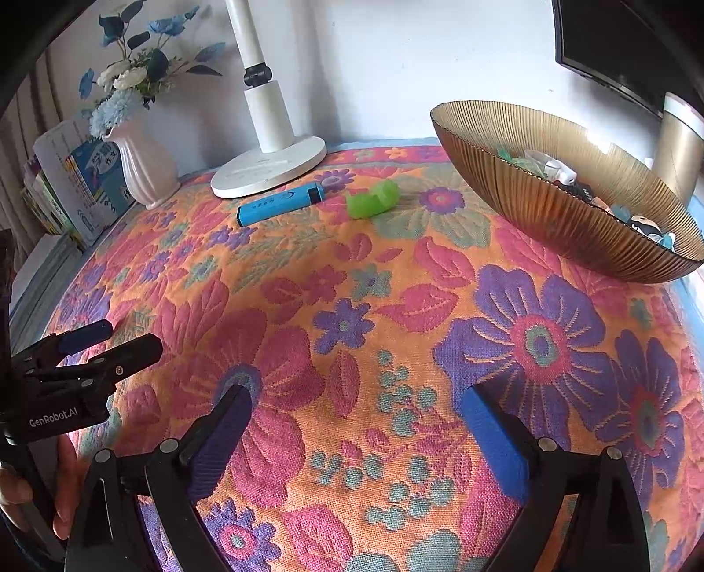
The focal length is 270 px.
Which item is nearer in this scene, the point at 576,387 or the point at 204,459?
the point at 204,459

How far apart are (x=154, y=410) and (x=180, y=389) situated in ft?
0.081

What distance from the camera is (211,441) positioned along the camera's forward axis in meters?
0.071

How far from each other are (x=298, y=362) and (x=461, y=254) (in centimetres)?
11.7

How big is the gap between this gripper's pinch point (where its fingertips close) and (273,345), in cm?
4.9

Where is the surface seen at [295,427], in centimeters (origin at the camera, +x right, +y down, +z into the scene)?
(-2.7, 5.2, 11.1)

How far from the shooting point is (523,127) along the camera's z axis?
211mm

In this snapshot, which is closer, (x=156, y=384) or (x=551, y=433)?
(x=551, y=433)

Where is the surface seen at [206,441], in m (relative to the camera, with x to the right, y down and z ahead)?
(-0.046, 0.041, 0.068)

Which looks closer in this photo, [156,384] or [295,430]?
[295,430]

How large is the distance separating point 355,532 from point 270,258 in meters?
0.171

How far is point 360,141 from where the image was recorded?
13.40 inches

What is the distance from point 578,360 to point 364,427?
11.6 centimetres

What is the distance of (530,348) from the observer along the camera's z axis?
0.115m

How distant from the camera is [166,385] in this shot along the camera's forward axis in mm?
131

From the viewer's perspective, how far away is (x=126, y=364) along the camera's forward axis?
0.370 feet

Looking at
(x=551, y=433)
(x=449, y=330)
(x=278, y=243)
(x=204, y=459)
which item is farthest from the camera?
(x=278, y=243)

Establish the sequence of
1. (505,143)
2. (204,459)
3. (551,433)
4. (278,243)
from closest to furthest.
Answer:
(204,459), (551,433), (278,243), (505,143)

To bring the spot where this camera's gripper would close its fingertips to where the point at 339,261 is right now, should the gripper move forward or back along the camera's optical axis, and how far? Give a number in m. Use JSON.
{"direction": "forward", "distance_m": 0.040}

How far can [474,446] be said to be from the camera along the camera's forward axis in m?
0.094

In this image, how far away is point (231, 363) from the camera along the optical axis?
136 mm

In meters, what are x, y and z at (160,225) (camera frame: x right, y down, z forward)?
(-0.241, -0.105, 0.261)

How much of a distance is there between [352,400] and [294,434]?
0.100 feet

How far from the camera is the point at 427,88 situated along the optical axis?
0.823ft

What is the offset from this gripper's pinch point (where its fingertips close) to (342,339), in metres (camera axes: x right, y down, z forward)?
(-0.007, -0.022, 0.006)

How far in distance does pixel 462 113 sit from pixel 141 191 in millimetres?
436

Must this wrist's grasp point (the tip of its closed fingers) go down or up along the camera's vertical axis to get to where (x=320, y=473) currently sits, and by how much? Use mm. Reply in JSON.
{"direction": "down", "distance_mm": 30}
